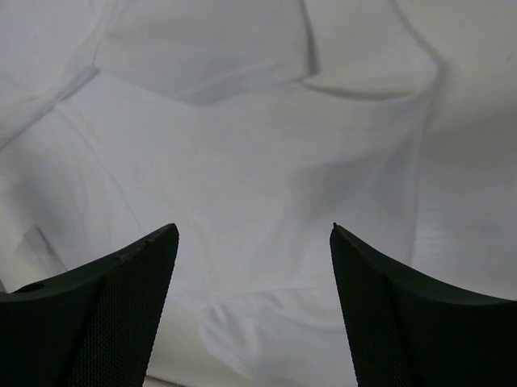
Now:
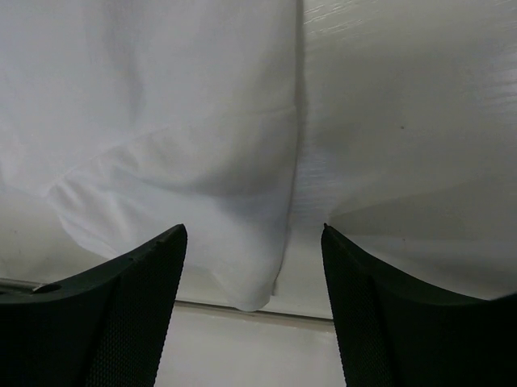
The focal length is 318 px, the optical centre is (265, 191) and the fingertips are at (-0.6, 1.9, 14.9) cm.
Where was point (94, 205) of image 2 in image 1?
[235, 324]
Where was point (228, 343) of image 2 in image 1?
out of view
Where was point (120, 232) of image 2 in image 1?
[249, 347]
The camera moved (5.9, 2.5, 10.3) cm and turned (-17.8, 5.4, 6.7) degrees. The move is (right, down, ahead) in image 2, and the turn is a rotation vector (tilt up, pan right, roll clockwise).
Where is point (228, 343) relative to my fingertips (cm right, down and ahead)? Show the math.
Same point in image 1: out of view, so can't triangulate
Depth by eye ≈ 26.3 cm
Right of the camera = (x - centre x) · depth / focal length = (228 - 265) · 26.3 / 318 = -3.1 cm
Down from the camera = (y - centre y) · depth / focal length = (343 - 191) · 26.3 / 318 = 12.6 cm
From the fingertips = (right, down, depth) - fingertips = (-3.1, 12.6, 26.3) - (-0.6, 1.9, 14.9) = (-2.5, 10.7, 11.4) cm
Between the fingers? no
